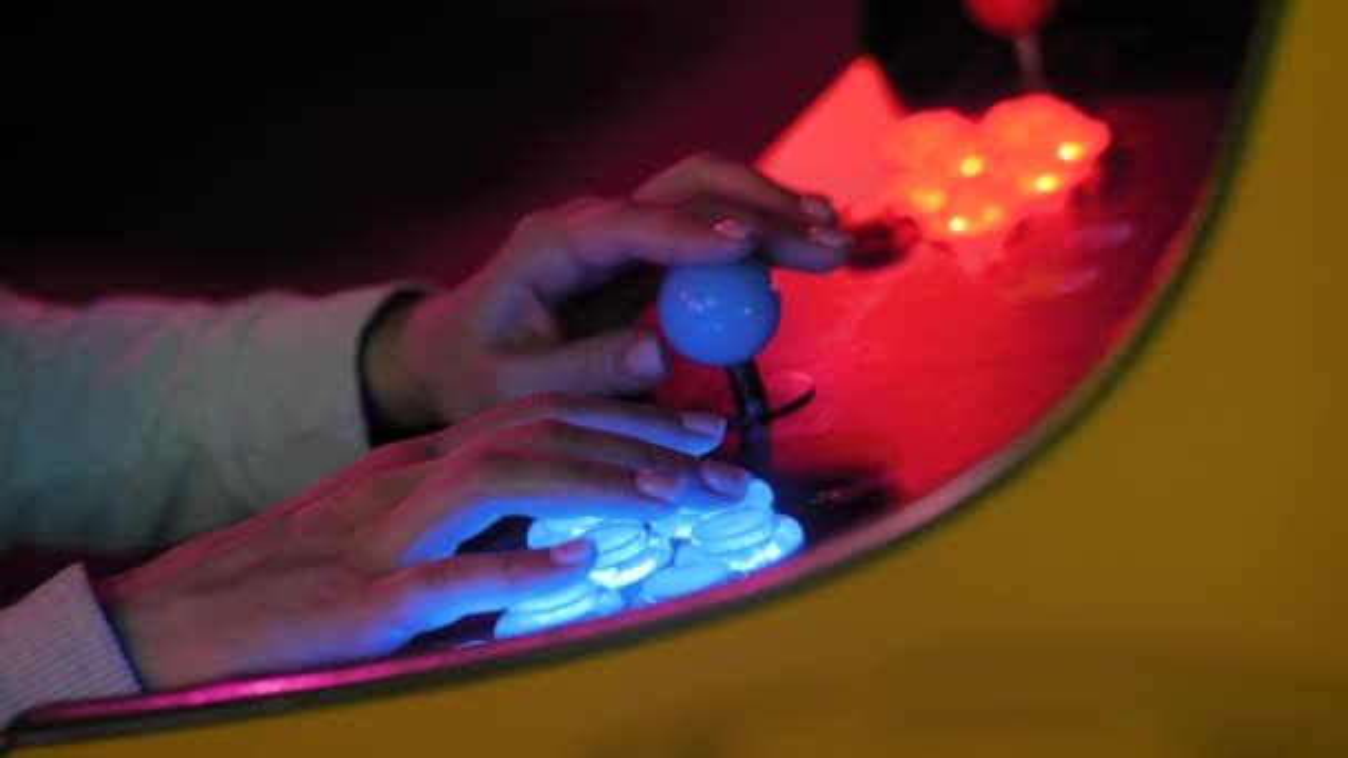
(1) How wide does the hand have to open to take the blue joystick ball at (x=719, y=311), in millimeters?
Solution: Probably around 35 millimeters.
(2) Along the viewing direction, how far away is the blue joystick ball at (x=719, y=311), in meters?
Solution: Maybe 0.606 meters.
